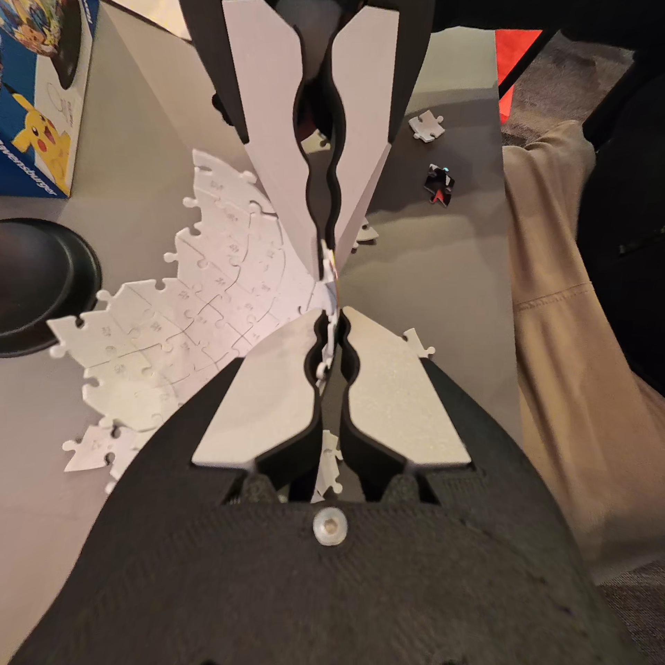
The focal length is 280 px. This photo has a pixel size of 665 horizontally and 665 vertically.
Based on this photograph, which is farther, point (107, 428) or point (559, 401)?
point (559, 401)

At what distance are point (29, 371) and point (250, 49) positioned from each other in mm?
206

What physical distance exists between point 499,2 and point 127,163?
0.299 m

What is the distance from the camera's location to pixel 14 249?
167mm

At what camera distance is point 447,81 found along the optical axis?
0.283 metres

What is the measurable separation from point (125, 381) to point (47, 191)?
146mm

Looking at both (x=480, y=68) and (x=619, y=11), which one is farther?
(x=480, y=68)

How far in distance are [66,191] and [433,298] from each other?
0.271 meters

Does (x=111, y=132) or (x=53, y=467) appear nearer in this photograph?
(x=53, y=467)

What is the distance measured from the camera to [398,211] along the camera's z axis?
9.32 inches

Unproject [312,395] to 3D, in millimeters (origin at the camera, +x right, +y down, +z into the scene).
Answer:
(-6, 18, 80)

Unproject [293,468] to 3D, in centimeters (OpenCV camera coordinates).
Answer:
(-1.0, 3.4, 7.0)

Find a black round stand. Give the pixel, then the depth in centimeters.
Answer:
(36, 287), 16.4 centimeters

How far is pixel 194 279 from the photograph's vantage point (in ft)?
0.527

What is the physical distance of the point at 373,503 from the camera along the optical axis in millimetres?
52

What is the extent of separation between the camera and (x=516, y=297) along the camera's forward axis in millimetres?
279

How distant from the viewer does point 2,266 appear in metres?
0.164

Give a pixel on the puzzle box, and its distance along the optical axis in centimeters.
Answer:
[36,108], 16.6 centimeters

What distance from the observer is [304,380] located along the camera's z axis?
85 mm
